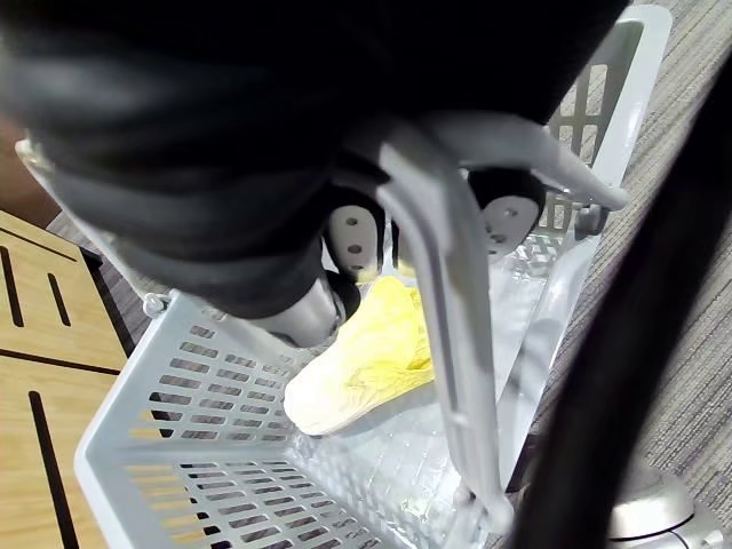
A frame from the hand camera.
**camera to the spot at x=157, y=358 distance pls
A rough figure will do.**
Maybe 27 cm.

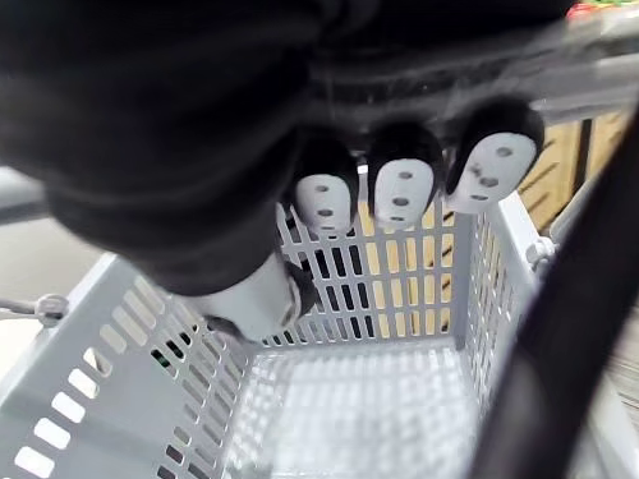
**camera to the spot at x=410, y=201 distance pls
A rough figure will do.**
Maybe 9 cm.

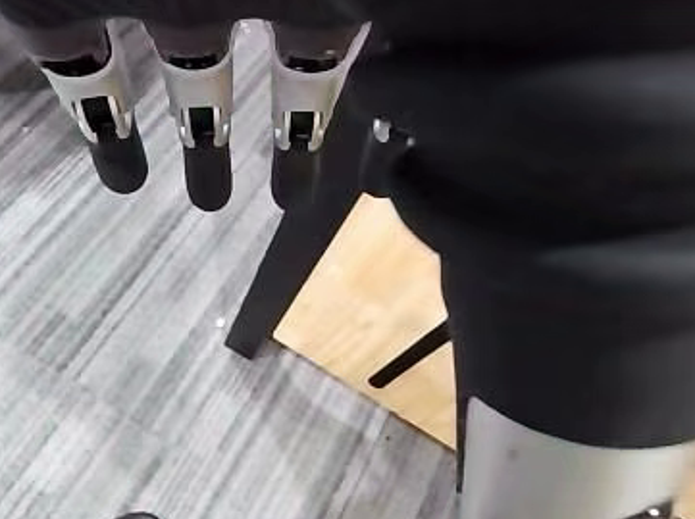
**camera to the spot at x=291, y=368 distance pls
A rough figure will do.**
Maybe 65 cm.

